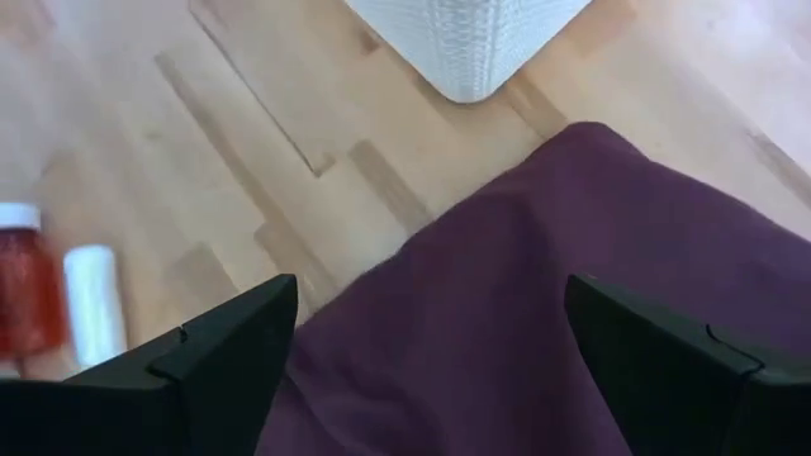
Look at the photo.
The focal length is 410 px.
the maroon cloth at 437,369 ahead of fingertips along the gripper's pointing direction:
7.2 cm
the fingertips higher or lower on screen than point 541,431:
higher
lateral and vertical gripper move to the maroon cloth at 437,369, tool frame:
0.6 cm right, 8.2 cm down
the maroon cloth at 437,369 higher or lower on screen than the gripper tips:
lower
